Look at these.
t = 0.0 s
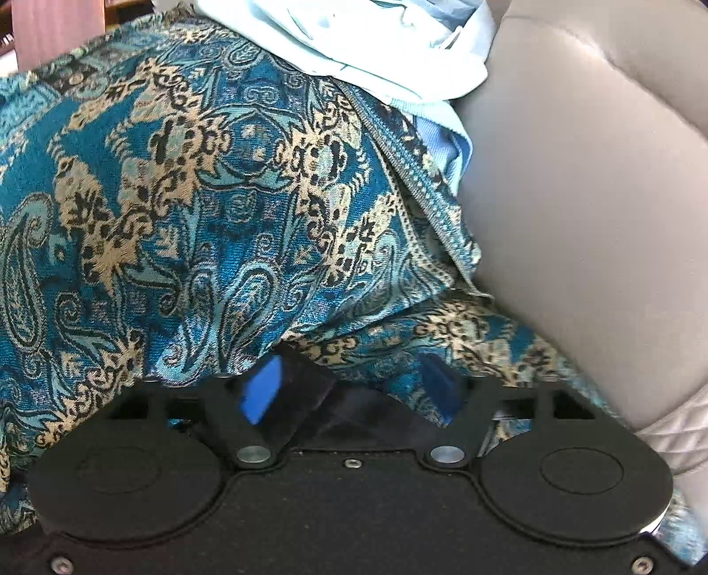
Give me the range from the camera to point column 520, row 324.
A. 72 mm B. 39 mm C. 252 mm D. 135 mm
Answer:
C.
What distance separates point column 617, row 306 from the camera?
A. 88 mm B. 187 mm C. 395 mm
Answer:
B.
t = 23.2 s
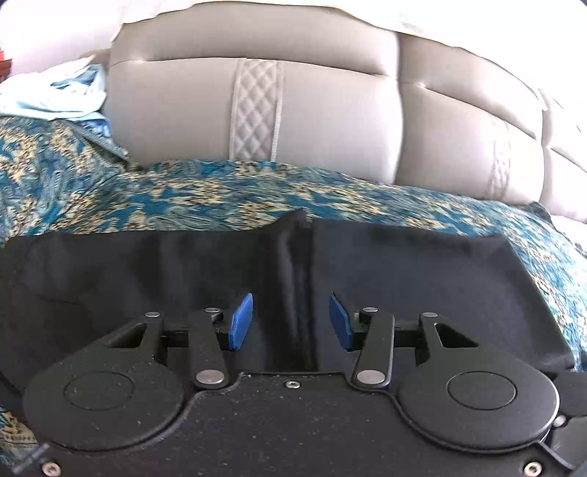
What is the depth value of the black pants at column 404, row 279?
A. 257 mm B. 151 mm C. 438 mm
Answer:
A.
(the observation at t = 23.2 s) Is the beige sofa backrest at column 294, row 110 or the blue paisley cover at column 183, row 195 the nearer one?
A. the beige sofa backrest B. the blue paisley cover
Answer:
B.
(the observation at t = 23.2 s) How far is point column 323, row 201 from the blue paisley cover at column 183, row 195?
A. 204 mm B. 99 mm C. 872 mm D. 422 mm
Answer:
A.
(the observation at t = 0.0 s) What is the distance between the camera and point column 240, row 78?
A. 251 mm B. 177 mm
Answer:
B.
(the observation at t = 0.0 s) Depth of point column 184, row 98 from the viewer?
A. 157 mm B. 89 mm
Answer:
A.
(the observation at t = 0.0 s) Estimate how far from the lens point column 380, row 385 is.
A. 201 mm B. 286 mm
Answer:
A.
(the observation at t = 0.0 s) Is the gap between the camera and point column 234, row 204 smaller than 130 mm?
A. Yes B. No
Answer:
B.
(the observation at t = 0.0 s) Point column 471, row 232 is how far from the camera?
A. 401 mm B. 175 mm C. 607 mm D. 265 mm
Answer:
D.
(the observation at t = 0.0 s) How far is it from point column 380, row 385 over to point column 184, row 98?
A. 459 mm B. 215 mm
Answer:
B.
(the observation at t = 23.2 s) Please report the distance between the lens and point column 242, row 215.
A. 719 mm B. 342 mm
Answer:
B.
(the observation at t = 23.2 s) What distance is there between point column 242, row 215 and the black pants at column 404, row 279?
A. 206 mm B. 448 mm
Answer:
A.
